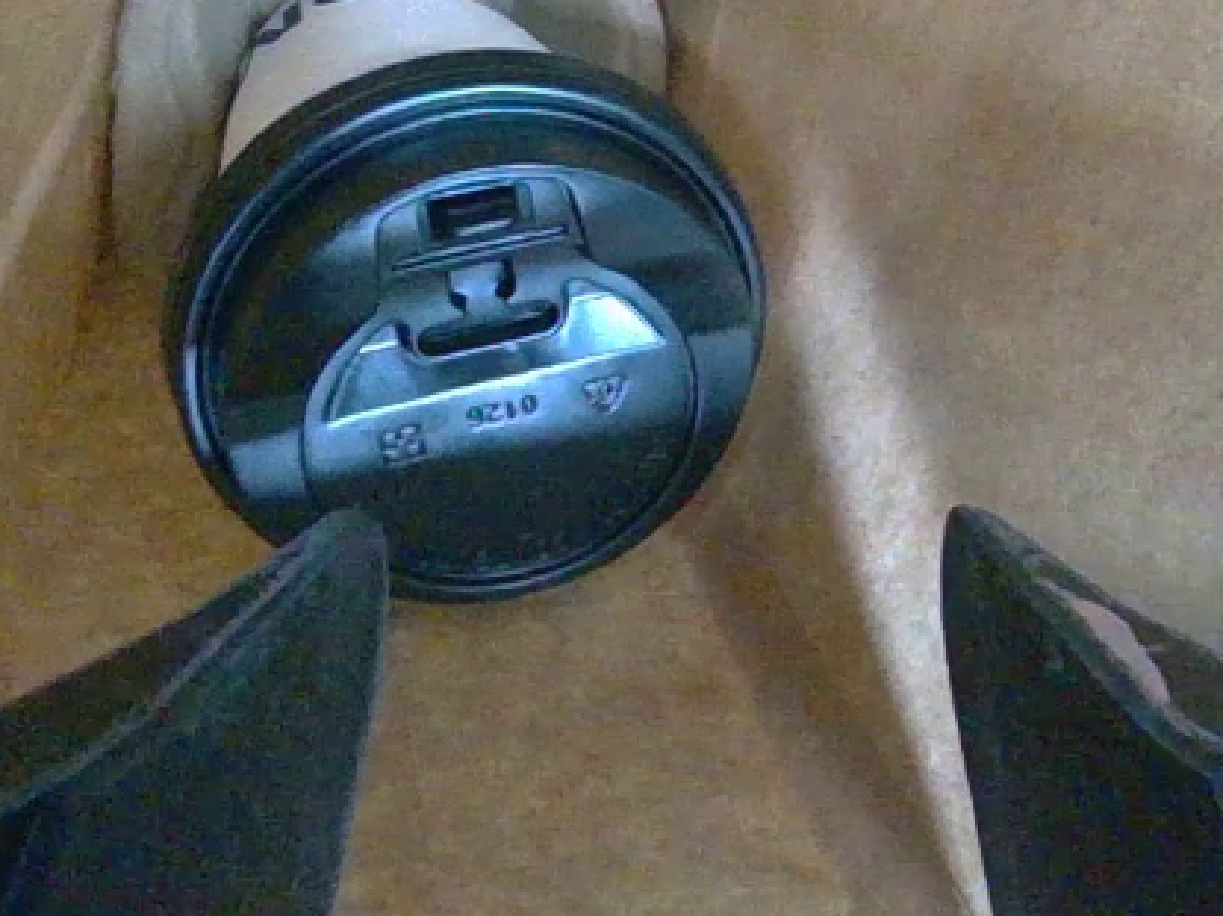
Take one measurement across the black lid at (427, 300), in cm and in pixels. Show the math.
Real size ≈ 8.4 cm
Edge pixels: (198, 211), (736, 422)
Size in the image = √((736 − 198)² + (422 − 211)²) = 578 px
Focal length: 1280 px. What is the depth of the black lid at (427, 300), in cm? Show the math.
Depth = focal length × real size / size in the image = 1280 × 8.4 / 578 = 18.6 cm
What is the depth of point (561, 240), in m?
0.18
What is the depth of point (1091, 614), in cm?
10.6
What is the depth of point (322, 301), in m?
0.17
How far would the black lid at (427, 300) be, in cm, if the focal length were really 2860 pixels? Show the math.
Depth = focal length × real size / size in the image = 2860 × 8.4 / 578 = 41.6 cm
